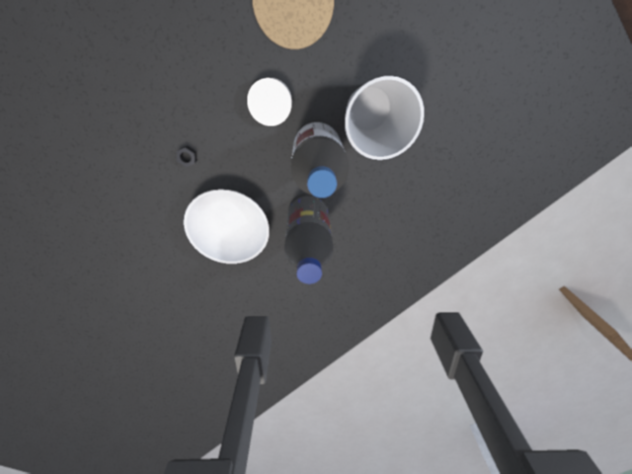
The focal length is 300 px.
Input: Pick the nearer of the nut at column 182, row 158 and the coaster at column 293, row 20.
Output: The coaster.
Input: Between the coaster at column 293, row 20 and the bowl at column 226, row 226, how far is it? Measure in m.
Output: 0.319 metres.
Input: For this image, is the cylinder at column 270, row 101 less than 0.8 metres away from the camera? (Y/N)
Output: Y.
